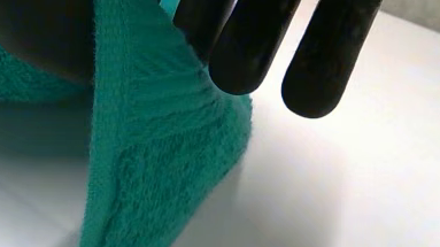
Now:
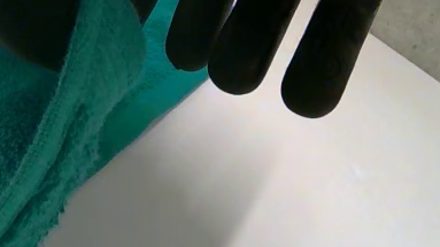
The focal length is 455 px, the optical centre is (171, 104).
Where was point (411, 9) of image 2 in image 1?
out of view
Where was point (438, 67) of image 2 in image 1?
out of view
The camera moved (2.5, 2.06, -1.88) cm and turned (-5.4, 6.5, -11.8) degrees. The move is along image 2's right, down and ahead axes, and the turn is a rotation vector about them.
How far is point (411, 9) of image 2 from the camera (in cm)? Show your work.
In image 1: out of view, so can't triangulate
Depth by eye ~ 58.1 cm
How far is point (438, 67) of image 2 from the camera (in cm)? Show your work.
In image 1: out of view, so can't triangulate
Depth by eye ~ 59.0 cm
